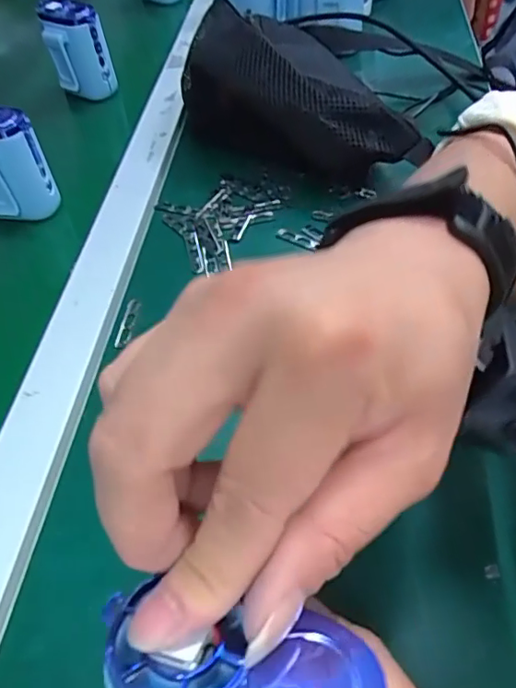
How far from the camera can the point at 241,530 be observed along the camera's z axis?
12.0cm

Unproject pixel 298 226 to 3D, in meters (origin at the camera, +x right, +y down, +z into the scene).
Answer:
(0.031, -0.092, 0.426)

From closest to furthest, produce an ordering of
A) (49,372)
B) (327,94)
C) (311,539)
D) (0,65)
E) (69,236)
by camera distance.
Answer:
1. (311,539)
2. (49,372)
3. (327,94)
4. (69,236)
5. (0,65)

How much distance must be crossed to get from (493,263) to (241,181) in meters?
0.33

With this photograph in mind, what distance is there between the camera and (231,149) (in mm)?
485

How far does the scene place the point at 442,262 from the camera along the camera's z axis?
168 mm

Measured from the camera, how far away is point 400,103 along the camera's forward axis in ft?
1.74

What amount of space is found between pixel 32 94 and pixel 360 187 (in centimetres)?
88.1

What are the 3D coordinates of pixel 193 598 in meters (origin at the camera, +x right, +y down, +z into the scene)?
(-0.015, 0.059, 0.123)

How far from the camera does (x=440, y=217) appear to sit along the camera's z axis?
0.18 m

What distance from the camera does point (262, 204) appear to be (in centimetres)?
44.5

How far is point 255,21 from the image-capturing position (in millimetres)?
481

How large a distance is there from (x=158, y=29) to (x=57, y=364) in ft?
2.16

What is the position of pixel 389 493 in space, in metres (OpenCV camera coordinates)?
(0.032, 0.036, 0.131)

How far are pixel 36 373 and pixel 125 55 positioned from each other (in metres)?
0.72

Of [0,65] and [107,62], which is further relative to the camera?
[0,65]

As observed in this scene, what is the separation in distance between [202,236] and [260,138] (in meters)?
0.10

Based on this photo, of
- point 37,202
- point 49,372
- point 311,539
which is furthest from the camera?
point 37,202

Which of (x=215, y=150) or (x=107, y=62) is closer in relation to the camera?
(x=215, y=150)

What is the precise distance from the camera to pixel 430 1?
40.41 inches

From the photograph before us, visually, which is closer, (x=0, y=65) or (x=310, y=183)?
(x=310, y=183)

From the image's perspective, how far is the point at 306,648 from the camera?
12.7 centimetres

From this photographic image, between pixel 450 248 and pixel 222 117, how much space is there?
360 millimetres
